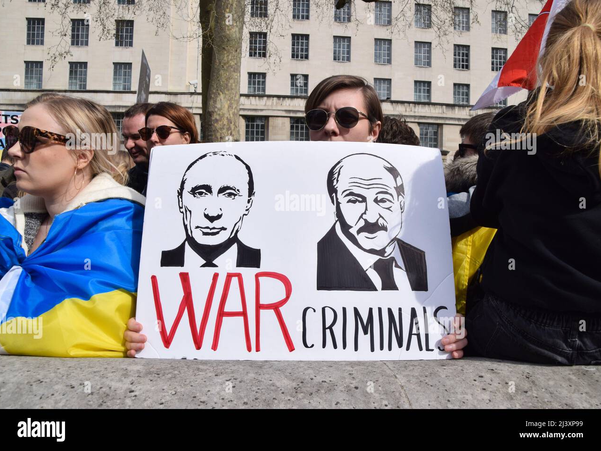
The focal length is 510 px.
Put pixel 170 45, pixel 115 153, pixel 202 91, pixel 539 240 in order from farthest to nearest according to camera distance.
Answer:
pixel 170 45, pixel 202 91, pixel 115 153, pixel 539 240

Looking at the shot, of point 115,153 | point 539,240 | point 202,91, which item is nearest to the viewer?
point 539,240

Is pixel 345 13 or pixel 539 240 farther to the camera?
pixel 345 13

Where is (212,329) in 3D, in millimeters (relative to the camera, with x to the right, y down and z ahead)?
(-360, 426, 2092)

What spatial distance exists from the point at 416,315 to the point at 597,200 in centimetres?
79

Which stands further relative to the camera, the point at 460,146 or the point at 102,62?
the point at 102,62

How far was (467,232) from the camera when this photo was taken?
8.04 ft

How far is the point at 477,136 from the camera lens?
10.5ft

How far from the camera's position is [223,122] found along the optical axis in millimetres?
6207

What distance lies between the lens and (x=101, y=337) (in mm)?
2101

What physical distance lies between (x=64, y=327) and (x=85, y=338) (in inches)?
3.5

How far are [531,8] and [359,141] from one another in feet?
130

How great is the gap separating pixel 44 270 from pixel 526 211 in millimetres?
1931

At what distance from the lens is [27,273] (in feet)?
7.21

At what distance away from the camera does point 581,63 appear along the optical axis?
1860 millimetres

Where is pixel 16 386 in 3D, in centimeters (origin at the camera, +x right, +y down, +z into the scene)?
(-93, 53, 168)

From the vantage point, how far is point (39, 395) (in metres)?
1.64

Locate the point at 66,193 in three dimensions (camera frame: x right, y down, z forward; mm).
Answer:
(-1145, -156, 2503)

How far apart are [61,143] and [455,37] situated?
37.9m

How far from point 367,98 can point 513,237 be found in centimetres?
130

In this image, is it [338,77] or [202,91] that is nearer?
[338,77]

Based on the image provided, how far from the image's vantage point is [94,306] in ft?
6.84

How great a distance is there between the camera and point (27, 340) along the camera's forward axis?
2048mm
